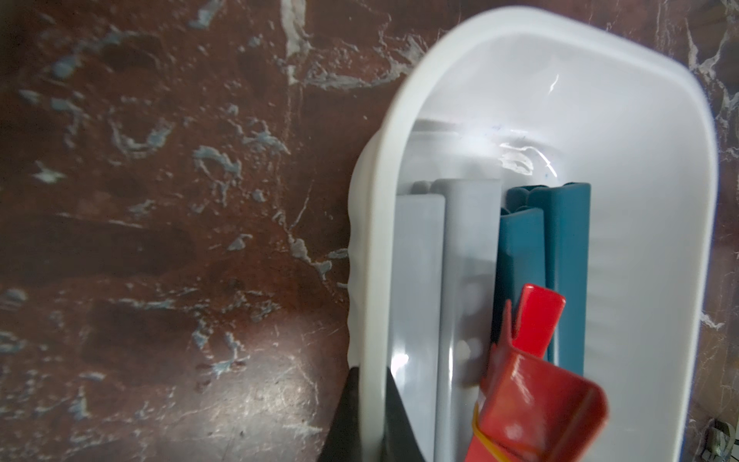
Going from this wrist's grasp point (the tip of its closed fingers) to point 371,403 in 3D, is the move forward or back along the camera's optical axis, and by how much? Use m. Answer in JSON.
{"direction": "back", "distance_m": 0.031}

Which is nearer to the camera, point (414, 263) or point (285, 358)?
point (414, 263)

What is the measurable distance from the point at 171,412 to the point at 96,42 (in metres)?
0.13

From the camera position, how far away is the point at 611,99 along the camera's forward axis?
10.0 cm

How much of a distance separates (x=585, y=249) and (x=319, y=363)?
0.465 feet

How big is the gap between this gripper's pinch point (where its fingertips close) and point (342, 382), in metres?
0.04

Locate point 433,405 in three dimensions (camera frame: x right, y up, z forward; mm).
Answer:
(27, -66, 104)

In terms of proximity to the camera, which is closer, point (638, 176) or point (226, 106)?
point (226, 106)

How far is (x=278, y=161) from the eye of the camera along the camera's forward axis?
0.11 m

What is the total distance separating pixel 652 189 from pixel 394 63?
138mm

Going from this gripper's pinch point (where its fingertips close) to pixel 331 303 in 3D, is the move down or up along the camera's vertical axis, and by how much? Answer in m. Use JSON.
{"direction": "up", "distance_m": 0.018}

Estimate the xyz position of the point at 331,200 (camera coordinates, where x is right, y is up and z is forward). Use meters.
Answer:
(-0.017, 0.013, 0.120)

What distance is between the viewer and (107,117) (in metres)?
0.09

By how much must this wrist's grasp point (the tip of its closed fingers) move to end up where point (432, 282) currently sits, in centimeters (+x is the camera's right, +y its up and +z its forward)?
(2.4, 3.2, 0.2)

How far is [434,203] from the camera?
0.10 m

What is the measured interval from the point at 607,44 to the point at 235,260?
14.1cm

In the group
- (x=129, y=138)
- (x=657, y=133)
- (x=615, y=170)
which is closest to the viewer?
(x=129, y=138)

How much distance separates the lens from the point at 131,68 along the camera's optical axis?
0.293 feet

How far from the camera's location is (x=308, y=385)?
0.408 ft

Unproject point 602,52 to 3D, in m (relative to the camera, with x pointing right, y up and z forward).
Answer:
(0.068, 0.048, 0.074)

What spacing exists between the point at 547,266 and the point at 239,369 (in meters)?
0.15

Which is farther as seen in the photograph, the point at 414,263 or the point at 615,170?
the point at 615,170

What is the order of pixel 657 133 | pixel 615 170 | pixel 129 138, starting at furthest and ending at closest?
pixel 615 170 → pixel 657 133 → pixel 129 138

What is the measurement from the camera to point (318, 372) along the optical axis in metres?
0.12

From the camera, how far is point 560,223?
12.3 centimetres

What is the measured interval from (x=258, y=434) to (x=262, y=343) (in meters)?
0.04

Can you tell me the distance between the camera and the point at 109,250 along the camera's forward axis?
3.62 inches
